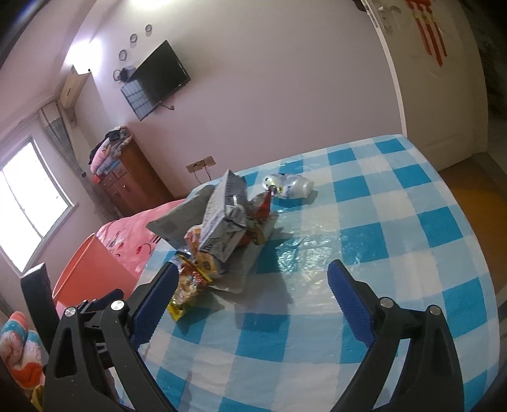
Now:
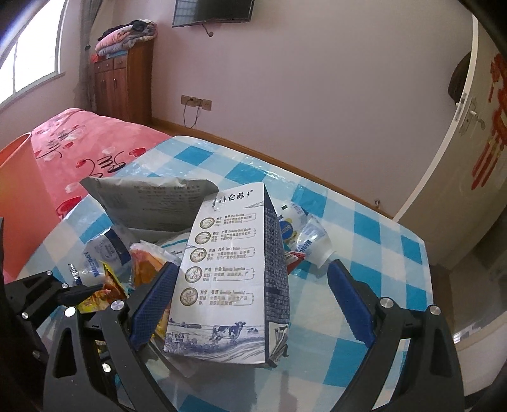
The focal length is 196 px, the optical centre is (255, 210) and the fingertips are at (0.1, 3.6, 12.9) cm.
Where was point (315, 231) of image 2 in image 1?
[293, 179]
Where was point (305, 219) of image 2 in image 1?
[284, 177]
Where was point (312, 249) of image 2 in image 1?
[294, 189]
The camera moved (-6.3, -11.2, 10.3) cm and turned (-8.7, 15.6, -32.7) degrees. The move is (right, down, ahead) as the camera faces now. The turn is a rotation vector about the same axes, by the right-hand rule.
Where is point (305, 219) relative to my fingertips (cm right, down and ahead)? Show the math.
Match in image 1: (284, 177)
Lens distortion: small
With the camera's turn undone = (284, 177) rotated by (8.7, -15.6, 32.7) degrees = (255, 154)
Disparity in y = 154 - 219 = -65 px
Pixels from centre = 154 - 210 = -56 px
Depth = (focal length · move down - pixels from centre · move ahead) / disparity = (196 · (-11.2) - (-56) · 10.3) / (-65) = (-2195.2 - (-576.8)) / (-65) = -1618.4 / (-65) = 24.9 cm
Right of the camera ≈ 6.6 cm
Down from the camera ≈ 1.1 cm
From the fingertips = (right, down, depth) - fingertips = (6.6, 1.1, 24.9) - (0.1, 3.6, 12.9) = (6.5, -2.5, 12.0) cm
Would closing now pinch that exact spot? no
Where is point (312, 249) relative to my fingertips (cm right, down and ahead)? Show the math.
Match in image 1: (294, 189)
Lens distortion: small
With the camera's turn undone = (294, 189) rotated by (8.7, -15.6, 32.7) degrees = (257, 170)
Disparity in y = 170 - 249 = -79 px
Pixels from centre = 170 - 210 = -40 px
Depth = (focal length · move down - pixels from centre · move ahead) / disparity = (196 · (-11.2) - (-40) · 10.3) / (-79) = (-2195.2 - (-412)) / (-79) = -1783.2 / (-79) = 22.6 cm
Right of the camera ≈ 7.0 cm
Down from the camera ≈ 4.7 cm
From the fingertips = (right, down, depth) - fingertips = (7.0, 4.7, 22.6) - (0.1, 3.6, 12.9) = (6.9, 1.1, 9.7) cm
Would closing now pinch that exact spot? no
